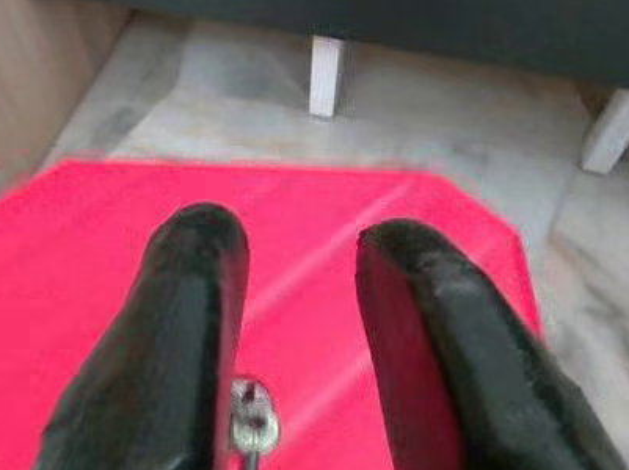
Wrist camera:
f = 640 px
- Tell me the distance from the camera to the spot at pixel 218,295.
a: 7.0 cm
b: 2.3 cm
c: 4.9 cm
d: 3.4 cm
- a
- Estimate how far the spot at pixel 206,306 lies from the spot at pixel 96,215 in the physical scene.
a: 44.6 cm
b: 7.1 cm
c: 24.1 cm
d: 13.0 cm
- c
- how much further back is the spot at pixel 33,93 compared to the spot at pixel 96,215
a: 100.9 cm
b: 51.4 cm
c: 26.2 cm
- b
